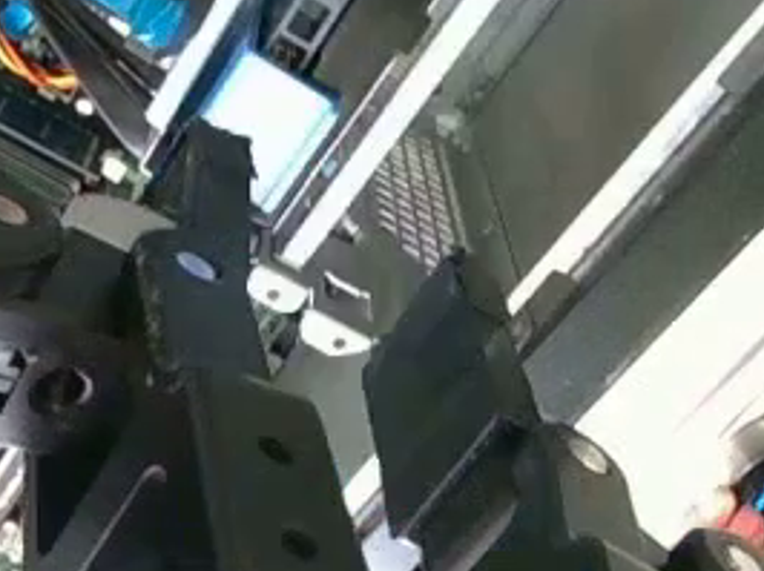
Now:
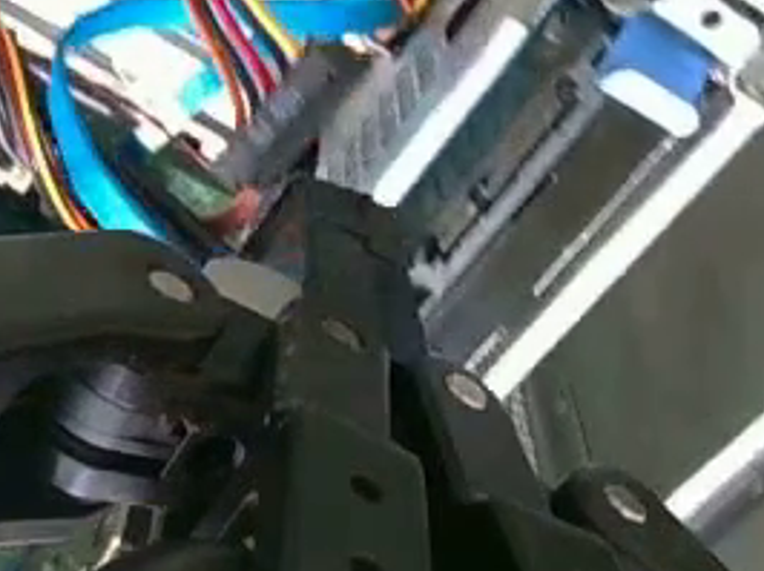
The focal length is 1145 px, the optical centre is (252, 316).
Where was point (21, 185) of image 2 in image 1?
out of view
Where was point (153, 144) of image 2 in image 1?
out of view
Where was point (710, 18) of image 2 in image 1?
out of view
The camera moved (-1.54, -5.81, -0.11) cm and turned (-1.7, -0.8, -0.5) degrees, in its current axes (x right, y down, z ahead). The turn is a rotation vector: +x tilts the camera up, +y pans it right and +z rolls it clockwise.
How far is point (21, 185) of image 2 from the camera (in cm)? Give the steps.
Same point in image 1: out of view, so can't triangulate
Estimated depth ~ 33.2 cm
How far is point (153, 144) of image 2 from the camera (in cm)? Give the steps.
Same point in image 1: out of view, so can't triangulate
Estimated depth ~ 29.7 cm
